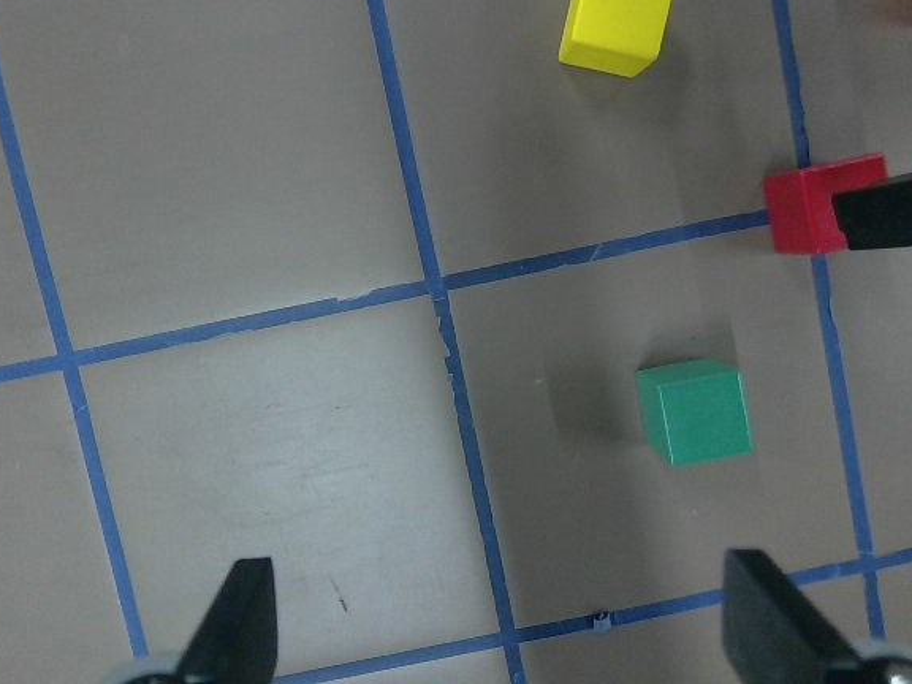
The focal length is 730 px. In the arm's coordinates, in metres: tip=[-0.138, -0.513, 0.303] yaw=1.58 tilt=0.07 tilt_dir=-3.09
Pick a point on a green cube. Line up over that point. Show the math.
Green cube: at (691, 399)
Going straight down, the gripper lands at: (461, 374)
Error right in the picture: about 0.131 m
Error up in the picture: about -0.011 m
Picture right, in the arm's axes = (cos(yaw), sin(yaw)) = (cos(1.58), sin(1.58)) = (-0.009, 1.000)
Picture up, in the arm's axes = (-sin(yaw), cos(yaw)) = (-1.000, -0.009)
Move = error right * picture right + error up * picture up = 0.131 * (-0.009, 1.000) + (-0.011) * (-1.000, -0.009) = (0.010, 0.131) m
New position = tip + move = (-0.138, -0.513) + (0.010, 0.131) = (-0.128, -0.382) m
Length of the move = sqrt(0.010^2 + 0.131^2) = 0.131 m
Lined up before moving (within 0.02 m)? 0.131 >= 0.02, so no
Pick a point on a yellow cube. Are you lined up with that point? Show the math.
Yellow cube: at (619, 2)
Going straight down, the gripper lands at: (461, 374)
Error right in the picture: about 0.088 m
Error up in the picture: about 0.210 m
Picture right, in the arm's axes = (cos(yaw), sin(yaw)) = (cos(1.58), sin(1.58)) = (-0.009, 1.000)
Picture up, in the arm's axes = (-sin(yaw), cos(yaw)) = (-1.000, -0.009)
Move = error right * picture right + error up * picture up = 0.088 * (-0.009, 1.000) + 0.210 * (-1.000, -0.009) = (-0.211, 0.086) m
New position = tip + move = (-0.138, -0.513) + (-0.211, 0.086) = (-0.349, -0.427) m
Length of the move = sqrt((-0.211)^2 + 0.086^2) = 0.228 m
Lined up (within 0.02 m)? 0.228 >= 0.02, so no
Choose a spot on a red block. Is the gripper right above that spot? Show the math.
Red block: at (803, 220)
Going straight down, the gripper lands at: (461, 374)
Error right in the picture: about 0.198 m
Error up in the picture: about 0.091 m
Picture right, in the arm's axes = (cos(yaw), sin(yaw)) = (cos(1.58), sin(1.58)) = (-0.009, 1.000)
Picture up, in the arm's axes = (-sin(yaw), cos(yaw)) = (-1.000, -0.009)
Move = error right * picture right + error up * picture up = 0.198 * (-0.009, 1.000) + 0.091 * (-1.000, -0.009) = (-0.093, 0.197) m
New position = tip + move = (-0.138, -0.513) + (-0.093, 0.197) = (-0.231, -0.316) m
Length of the move = sqrt((-0.093)^2 + 0.197^2) = 0.218 m
Lined up (within 0.02 m)? 0.218 >= 0.02, so no
